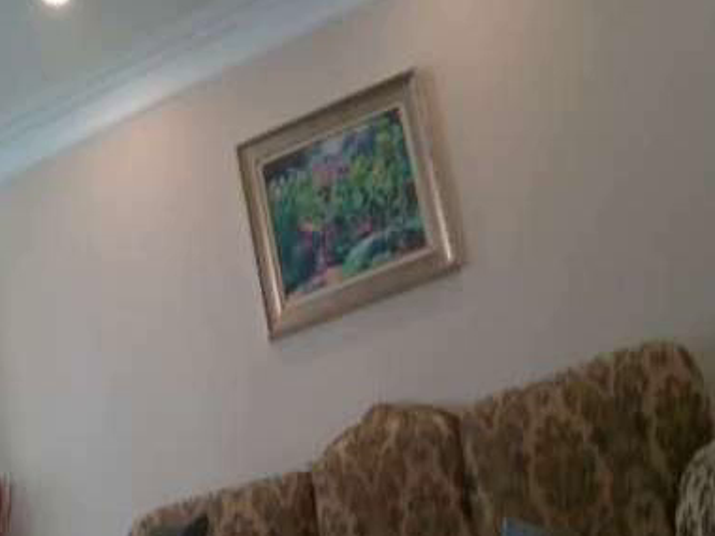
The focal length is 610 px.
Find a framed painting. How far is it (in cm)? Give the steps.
Pixel: (350, 204)
Opposite edges: (252, 237), (443, 167)
Apparent span = √((443 − 252)² + (237 − 167)²) = 203 px
Actual span ≈ 80.5 cm
Distance from the camera = focal length × actual span / apparent span = 610 × 80.5 / 203 = 241.9 cm
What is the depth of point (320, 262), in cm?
250.6
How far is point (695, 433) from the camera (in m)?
1.832
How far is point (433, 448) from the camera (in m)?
2.061
